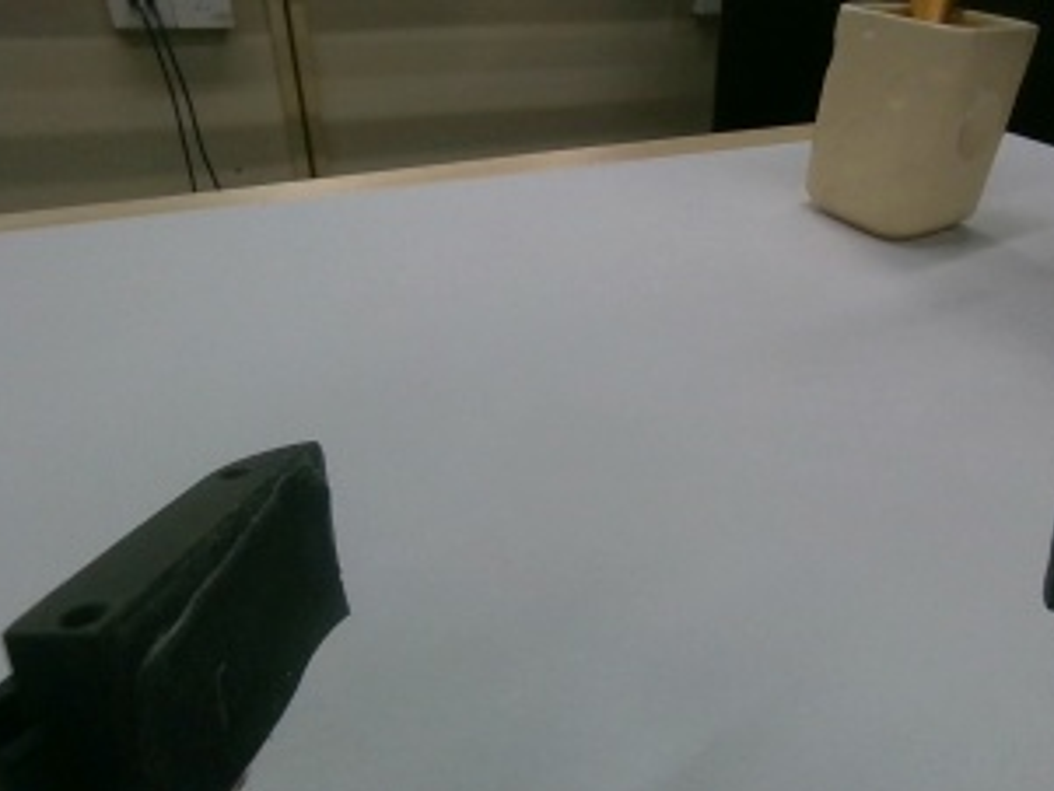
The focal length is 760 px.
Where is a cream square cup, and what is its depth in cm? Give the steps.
Location: (922, 82)
Endpoints: (820, 100), (998, 138)
Apparent span = √((998 − 820)² + (138 − 100)²) = 182 px
Actual span ≈ 9.7 cm
Distance from the camera = focal length × actual span ÷ apparent span = 760 × 9.7 ÷ 182 = 40.5 cm
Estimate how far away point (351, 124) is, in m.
1.441
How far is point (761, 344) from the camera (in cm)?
31.7
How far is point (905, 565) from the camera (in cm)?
21.8
